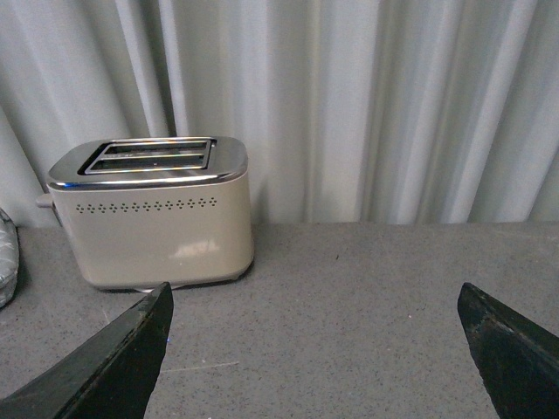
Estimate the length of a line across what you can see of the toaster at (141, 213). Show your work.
Actual size ≈ 24.0 cm
Edges: (59, 219), (249, 207)
Apparent size = √((249 - 59)² + (219 - 207)²) = 190 px
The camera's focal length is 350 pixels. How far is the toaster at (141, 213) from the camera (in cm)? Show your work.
Depth = focal length · actual size / apparent size = 350 · 24.0 / 190 = 44.2 cm
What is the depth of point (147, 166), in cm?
44.8
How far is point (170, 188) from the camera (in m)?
0.419
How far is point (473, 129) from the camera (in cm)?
60.2
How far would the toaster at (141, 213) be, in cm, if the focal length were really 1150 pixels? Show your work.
Depth = focal length · actual size / apparent size = 1150 · 24.0 / 190 = 145.3 cm
